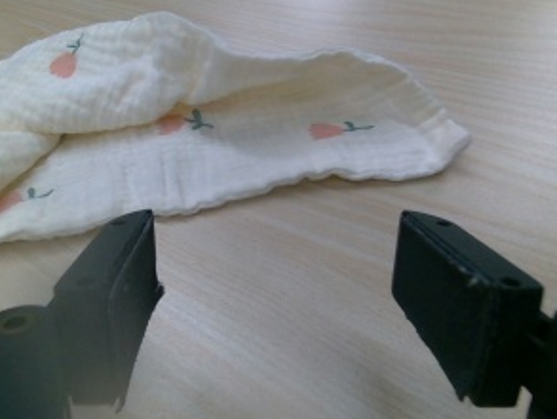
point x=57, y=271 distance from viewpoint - 151 mm
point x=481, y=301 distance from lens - 72 mm
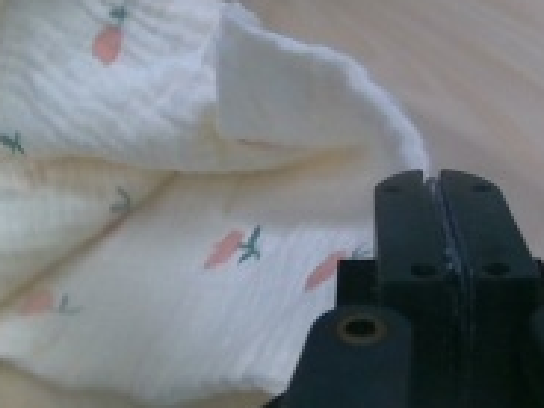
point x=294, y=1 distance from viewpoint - 340 mm
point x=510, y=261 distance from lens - 77 mm
